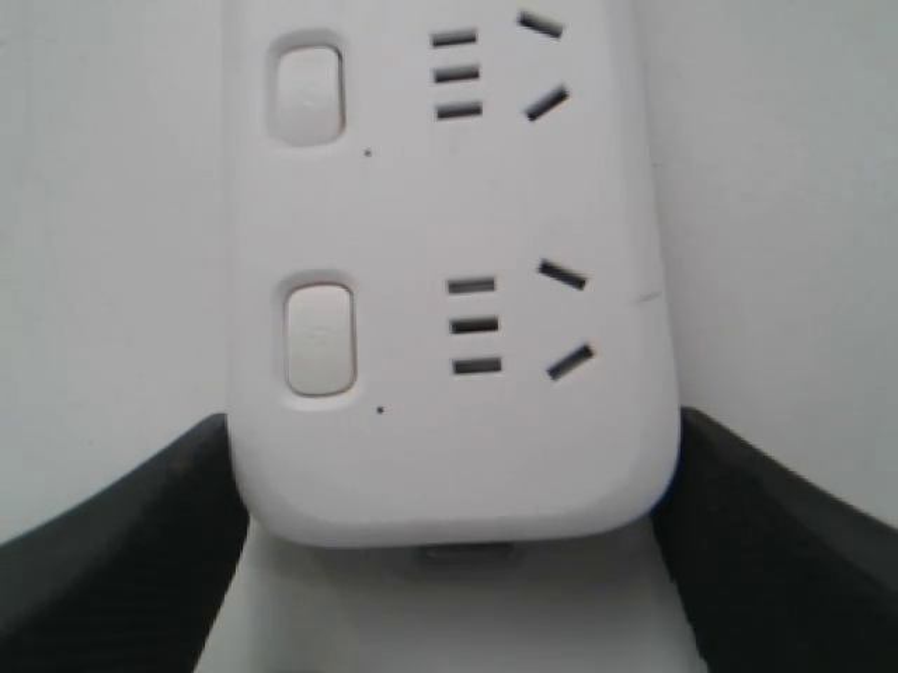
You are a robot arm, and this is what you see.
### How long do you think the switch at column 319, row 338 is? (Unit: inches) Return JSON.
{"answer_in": 0.7}

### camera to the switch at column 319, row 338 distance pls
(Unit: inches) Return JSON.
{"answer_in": 4.2}

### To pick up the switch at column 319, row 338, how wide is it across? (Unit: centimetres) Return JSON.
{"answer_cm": 1.1}

